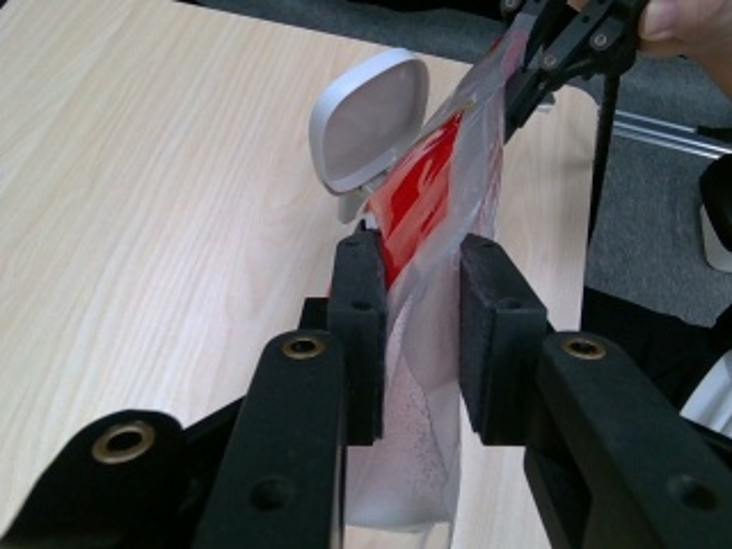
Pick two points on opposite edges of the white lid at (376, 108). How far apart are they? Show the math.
Real size ≈ 7.8 cm
Endpoints: (316, 170), (422, 63)
Size in the image = √((422 − 316)² + (170 − 63)²) = 151 px
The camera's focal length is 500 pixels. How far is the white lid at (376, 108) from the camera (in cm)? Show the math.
Distance = focal length × real size / size in the image = 500 × 7.8 / 151 = 25.8 cm
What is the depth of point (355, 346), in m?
0.086
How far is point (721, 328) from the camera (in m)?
0.476
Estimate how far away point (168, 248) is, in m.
0.393
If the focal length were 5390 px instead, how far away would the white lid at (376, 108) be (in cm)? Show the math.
Distance = focal length × real size / size in the image = 5390 × 7.8 / 151 = 278.4 cm
